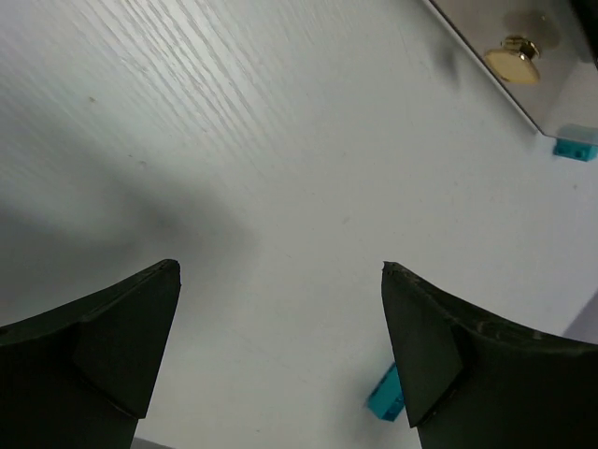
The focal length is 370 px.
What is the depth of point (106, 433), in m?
0.09
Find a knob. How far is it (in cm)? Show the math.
Location: (509, 61)
Opposite edges: (512, 36), (512, 82)
Span in the image = 82 - 36 = 46 px
True span ≈ 2.9 cm
Depth = focal length * true span / span in the image = 370 * 2.9 / 46 = 23.3 cm
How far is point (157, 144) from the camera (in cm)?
17.6
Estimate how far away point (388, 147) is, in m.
0.26
